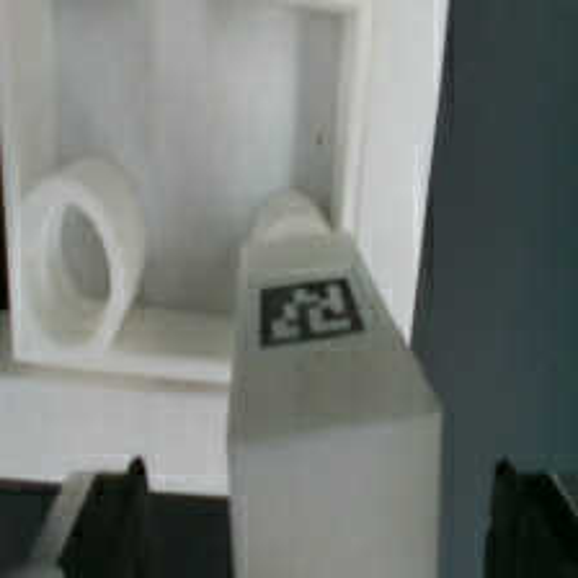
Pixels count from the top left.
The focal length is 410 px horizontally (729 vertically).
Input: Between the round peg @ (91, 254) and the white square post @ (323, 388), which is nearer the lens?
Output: The white square post.
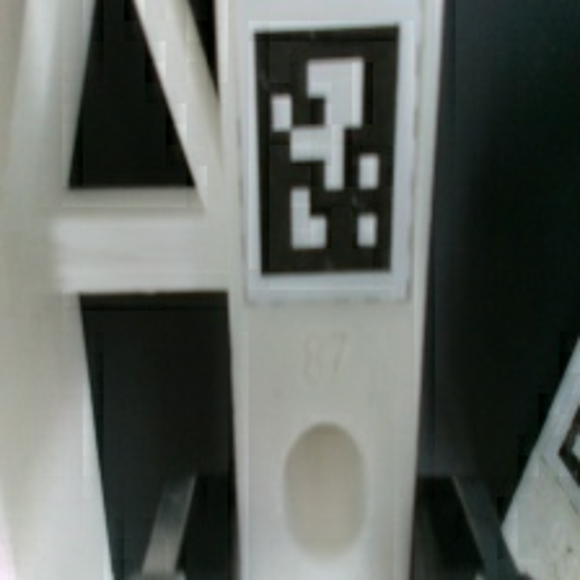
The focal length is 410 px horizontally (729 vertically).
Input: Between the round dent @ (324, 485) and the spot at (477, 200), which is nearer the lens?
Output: The round dent @ (324, 485).
